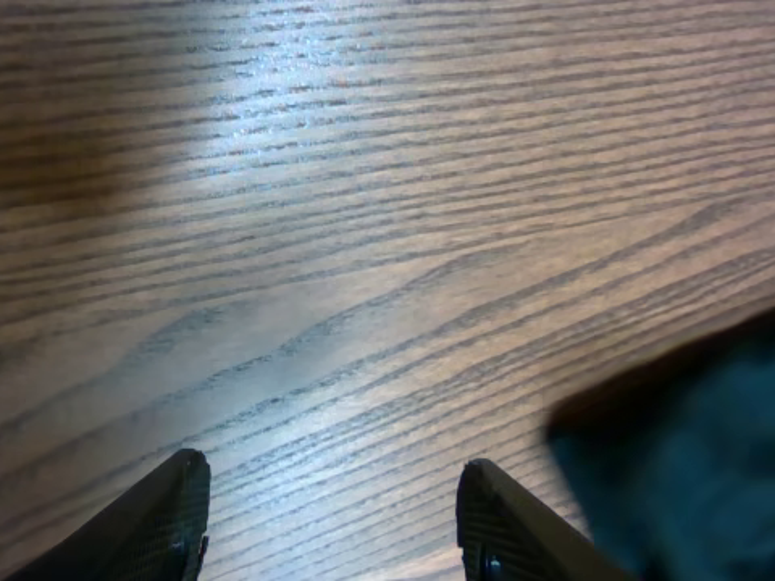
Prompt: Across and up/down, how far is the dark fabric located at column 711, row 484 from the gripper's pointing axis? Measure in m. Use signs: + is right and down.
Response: [0.154, 0.092]

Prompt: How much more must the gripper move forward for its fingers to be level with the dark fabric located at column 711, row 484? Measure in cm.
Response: 8.6

